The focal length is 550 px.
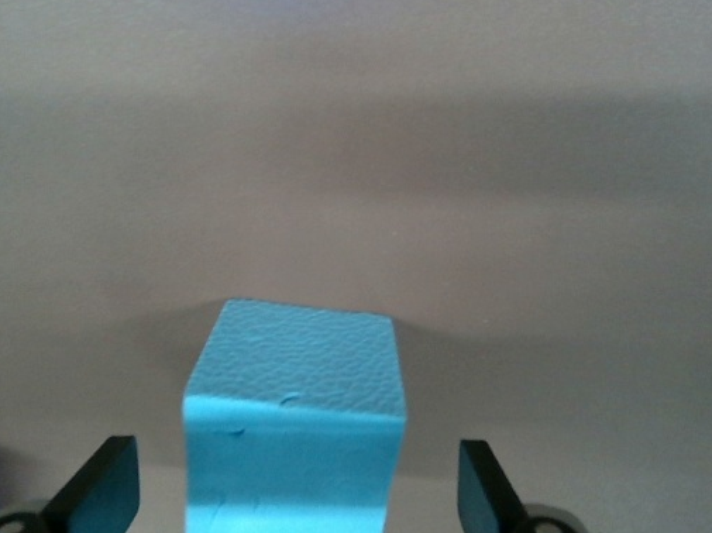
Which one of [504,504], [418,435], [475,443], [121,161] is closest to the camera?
[504,504]

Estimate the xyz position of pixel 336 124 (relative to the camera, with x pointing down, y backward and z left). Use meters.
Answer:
(-0.045, -0.170, 0.006)

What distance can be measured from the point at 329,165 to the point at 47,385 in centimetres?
14.0

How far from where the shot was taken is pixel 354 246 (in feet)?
0.609

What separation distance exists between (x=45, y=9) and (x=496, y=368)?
0.190 meters

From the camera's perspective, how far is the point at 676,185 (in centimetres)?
17.8

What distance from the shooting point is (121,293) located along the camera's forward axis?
192mm

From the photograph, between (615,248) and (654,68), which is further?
(615,248)

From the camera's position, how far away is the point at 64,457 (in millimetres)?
220

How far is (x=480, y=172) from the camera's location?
0.176m

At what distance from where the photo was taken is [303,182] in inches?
6.98

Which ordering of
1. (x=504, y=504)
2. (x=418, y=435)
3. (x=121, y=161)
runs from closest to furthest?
(x=504, y=504) → (x=121, y=161) → (x=418, y=435)

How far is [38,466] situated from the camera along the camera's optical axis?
8.74 inches

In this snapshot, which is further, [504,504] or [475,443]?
[475,443]

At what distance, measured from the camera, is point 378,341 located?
0.590 feet

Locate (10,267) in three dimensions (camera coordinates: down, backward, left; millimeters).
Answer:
(0, -189, 123)

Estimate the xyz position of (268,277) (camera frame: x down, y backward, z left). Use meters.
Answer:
(0.004, -0.190, 0.031)

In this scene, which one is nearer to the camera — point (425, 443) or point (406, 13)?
point (406, 13)

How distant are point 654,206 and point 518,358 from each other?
0.069 m

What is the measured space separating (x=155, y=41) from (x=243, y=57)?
0.088ft

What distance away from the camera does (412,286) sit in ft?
0.628

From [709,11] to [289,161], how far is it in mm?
131

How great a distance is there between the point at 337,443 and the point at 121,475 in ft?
0.184
